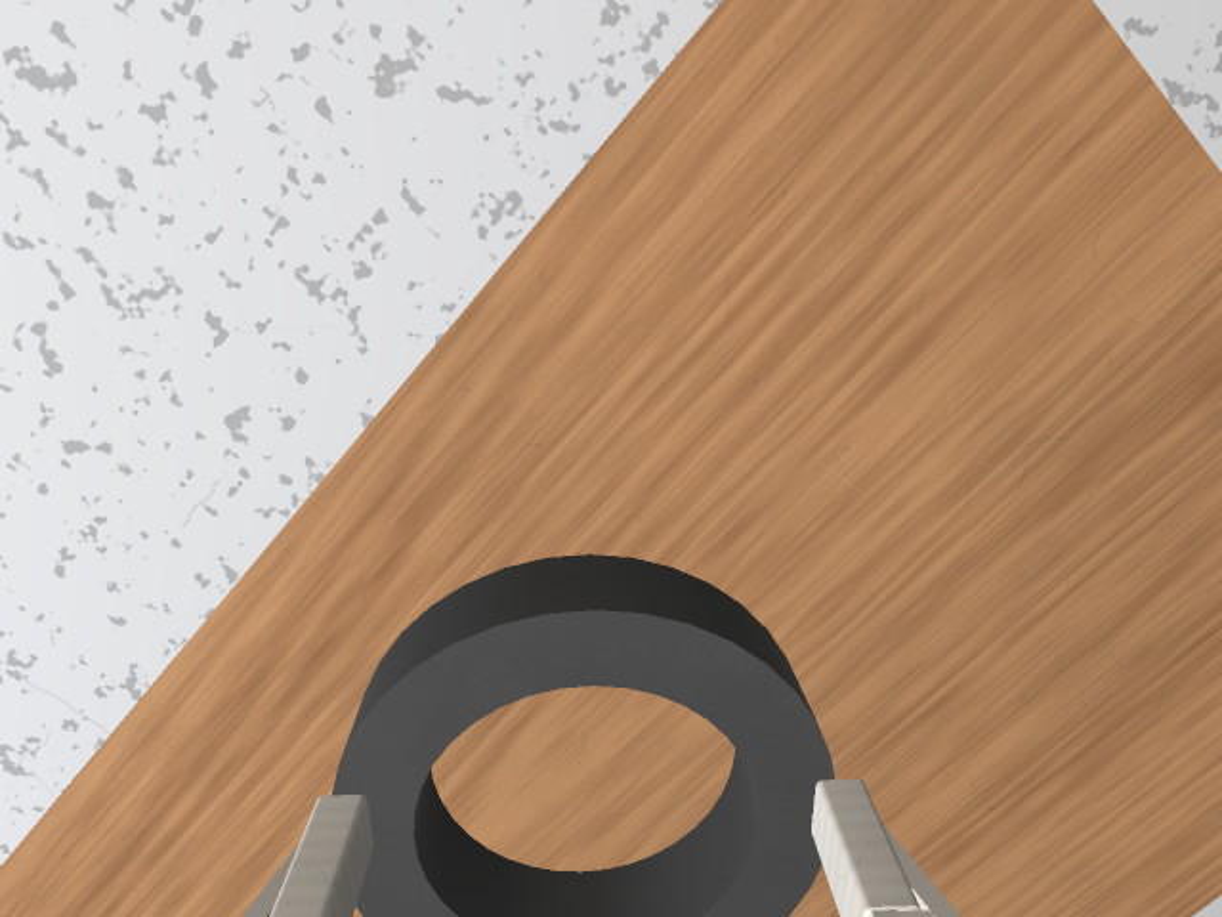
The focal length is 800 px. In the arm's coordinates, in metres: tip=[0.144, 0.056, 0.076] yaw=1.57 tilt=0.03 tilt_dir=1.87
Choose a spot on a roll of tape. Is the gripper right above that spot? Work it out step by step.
Roll of tape: at (579, 644)
Going straight down, the gripper lands at: (583, 637)
Gap right in the image ~ -0.001 m
Gap up in the image ~ -0.002 m
Image right, in the arm's axes = (cos(yaw), sin(yaw)) = (cos(1.57), sin(1.57)) = (0.001, 1.000)
Image up, in the arm's axes = (-sin(yaw), cos(yaw)) = (-1.000, 0.001)
Move = gap right * image right + gap up * image up = -0.001 * (0.001, 1.000) + (-0.002) * (-1.000, 0.001) = (0.002, -0.001) m
Target = tip + move = (0.144, 0.056) + (0.002, -0.001) = (0.146, 0.055) m
Length of the move = sqrt(0.002**2 + (-0.001)**2) = 0.002 m
Lined up (within 0.02 m)? 0.002 < 0.02, so yes
